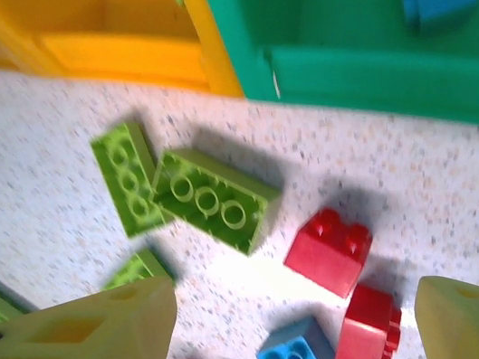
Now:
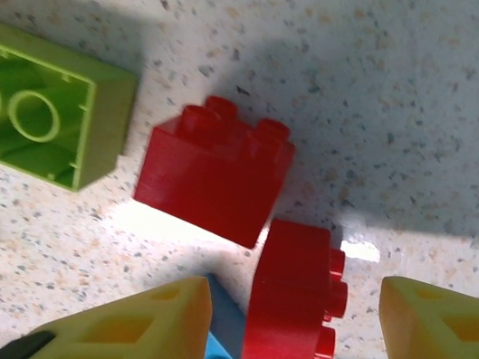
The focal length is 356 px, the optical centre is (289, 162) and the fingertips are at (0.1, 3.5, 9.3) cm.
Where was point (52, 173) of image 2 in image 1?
[236, 244]
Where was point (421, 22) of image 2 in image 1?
[451, 174]
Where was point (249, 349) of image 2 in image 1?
out of view
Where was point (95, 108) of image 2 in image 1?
[265, 214]
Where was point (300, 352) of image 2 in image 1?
out of view
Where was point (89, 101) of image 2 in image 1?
[263, 211]
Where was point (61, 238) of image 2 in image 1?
[222, 281]
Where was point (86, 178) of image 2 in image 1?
[253, 249]
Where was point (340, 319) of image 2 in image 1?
[395, 353]
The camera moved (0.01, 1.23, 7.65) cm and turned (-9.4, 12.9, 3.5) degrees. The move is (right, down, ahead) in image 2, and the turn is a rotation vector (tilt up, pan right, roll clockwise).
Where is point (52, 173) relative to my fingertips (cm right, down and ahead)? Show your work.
Same point in image 1: (236, 244)
Lens distortion: small
Corrected for the turn = (236, 244) rotated by (9.4, -12.9, -3.5) degrees = (156, 193)
Shift in x = 156 - 52 = 104 px
Pixels from centre = 156 - 289 = -133 px
Depth = (focal length * move right - pixels from centre * move ahead) / shift = (356 * 0.01 - (-133) * 7.65) / 104 = (3.56 - (-1017.45)) / 104 = 1021.01 / 104 = 9.8 cm
Right of the camera = (x - centre x) * depth / focal length = (52 - 289) * 9.8 / 356 = -6.5 cm
Down from the camera = (y - centre y) * depth / focal length = (173 - 162) * 9.8 / 356 = 0.3 cm
Offset = (right, down, depth) - fingertips = (-6.5, 0.3, 9.8) - (0.1, 3.5, 9.3) = (-6.6, -3.2, 0.5) cm
Between the fingers? no
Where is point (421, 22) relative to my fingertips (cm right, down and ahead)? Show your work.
Same point in image 1: (451, 174)
Lens distortion: small
Corrected for the turn = (451, 174) rotated by (9.4, -12.9, -3.5) degrees = (362, 109)
Shift in y = 109 - 22 = 87 px
Pixels from centre = 109 - 162 = -53 px
Depth = (focal length * move down - pixels from centre * move ahead) / shift = (356 * 1.23 - (-53) * 7.65) / 87 = (437.88 - (-405.45)) / 87 = 843.33 / 87 = 9.7 cm
Right of the camera = (x - centre x) * depth / focal length = (421 - 289) * 9.7 / 356 = 3.6 cm
Down from the camera = (y - centre y) * depth / focal length = (22 - 162) * 9.7 / 356 = -3.8 cm
Offset = (right, down, depth) - fingertips = (3.6, -3.8, 9.7) - (0.1, 3.5, 9.3) = (3.5, -7.3, 0.4) cm
Between the fingers? no
